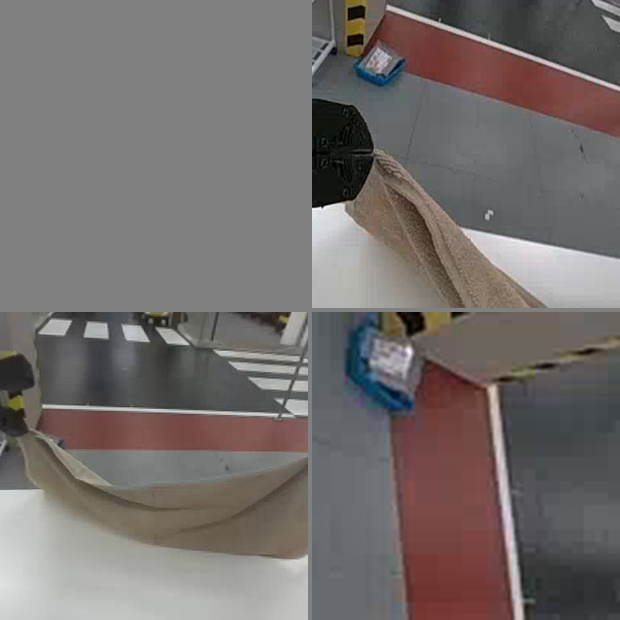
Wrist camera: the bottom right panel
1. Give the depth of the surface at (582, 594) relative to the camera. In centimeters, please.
376.5 centimeters.
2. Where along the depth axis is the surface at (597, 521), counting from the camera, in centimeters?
424.8 centimeters.
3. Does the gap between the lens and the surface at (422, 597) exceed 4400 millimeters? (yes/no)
No.
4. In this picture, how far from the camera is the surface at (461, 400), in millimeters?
2960 millimeters.
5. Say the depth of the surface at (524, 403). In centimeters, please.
361.7 centimeters.
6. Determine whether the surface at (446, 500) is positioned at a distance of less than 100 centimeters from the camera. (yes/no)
No.
